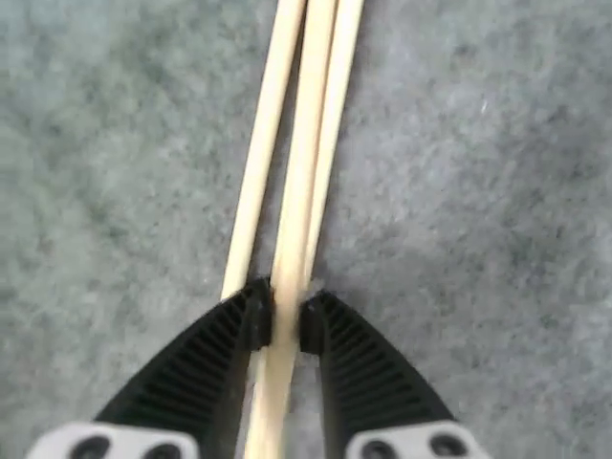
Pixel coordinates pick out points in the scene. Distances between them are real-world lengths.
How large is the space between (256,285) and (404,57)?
0.220 feet

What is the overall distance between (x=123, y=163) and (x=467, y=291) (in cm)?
9.6

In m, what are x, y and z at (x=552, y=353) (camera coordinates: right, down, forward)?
(0.069, 0.036, 0.127)

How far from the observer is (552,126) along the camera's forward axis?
0.359 ft

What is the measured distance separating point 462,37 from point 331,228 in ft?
0.182

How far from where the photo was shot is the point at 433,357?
4.95 inches

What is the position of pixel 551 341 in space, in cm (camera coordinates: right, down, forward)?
(6.9, 3.3, 12.6)

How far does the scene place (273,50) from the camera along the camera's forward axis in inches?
3.92

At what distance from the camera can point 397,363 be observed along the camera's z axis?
0.313ft

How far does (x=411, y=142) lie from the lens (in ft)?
0.355

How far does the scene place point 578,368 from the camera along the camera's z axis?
0.130 m

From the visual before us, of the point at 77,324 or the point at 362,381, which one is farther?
the point at 77,324

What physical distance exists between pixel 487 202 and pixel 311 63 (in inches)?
2.26

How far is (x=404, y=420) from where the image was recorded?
8.3 centimetres

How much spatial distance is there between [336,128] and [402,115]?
0.017 m

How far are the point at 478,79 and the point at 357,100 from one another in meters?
0.030

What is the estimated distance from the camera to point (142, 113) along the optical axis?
4.03 inches

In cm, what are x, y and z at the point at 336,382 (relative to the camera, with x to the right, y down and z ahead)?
(0.4, 3.3, 9.3)

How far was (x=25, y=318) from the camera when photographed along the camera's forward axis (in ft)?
0.378
